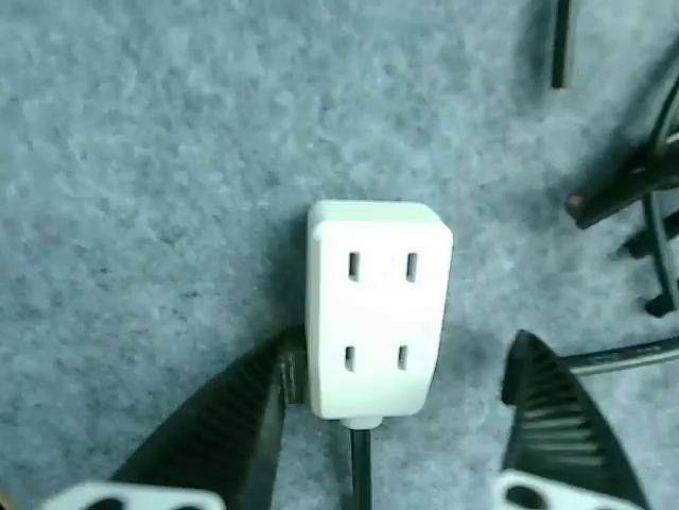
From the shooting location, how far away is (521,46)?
10.3 centimetres

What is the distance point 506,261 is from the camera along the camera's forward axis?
11.9cm

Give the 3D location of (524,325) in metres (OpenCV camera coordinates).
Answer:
(0.045, 0.018, 0.125)

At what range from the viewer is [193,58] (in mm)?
102

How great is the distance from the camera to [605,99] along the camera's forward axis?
10.7cm

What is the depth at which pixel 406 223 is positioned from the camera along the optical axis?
0.309 ft

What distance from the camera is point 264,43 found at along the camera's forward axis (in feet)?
0.333

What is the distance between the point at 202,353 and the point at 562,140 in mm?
103

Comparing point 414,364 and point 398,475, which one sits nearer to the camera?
point 414,364

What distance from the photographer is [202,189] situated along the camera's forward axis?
11.1 cm

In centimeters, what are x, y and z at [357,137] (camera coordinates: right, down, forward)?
(0.1, -2.7, 10.8)

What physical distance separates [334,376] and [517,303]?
52 mm

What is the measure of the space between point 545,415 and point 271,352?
0.189ft

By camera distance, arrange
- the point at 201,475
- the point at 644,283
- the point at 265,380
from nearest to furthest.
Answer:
the point at 201,475
the point at 265,380
the point at 644,283

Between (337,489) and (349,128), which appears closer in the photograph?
(349,128)

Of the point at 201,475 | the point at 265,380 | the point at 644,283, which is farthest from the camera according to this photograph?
the point at 644,283

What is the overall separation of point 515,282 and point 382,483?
0.071 m

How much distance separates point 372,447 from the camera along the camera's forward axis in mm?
136

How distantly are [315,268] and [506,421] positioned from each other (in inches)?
3.02

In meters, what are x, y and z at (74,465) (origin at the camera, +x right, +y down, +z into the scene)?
(-0.078, 0.059, 0.135)

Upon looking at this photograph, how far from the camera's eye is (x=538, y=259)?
12.0 centimetres

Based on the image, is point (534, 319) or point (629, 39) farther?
point (534, 319)

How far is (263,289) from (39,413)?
72 mm
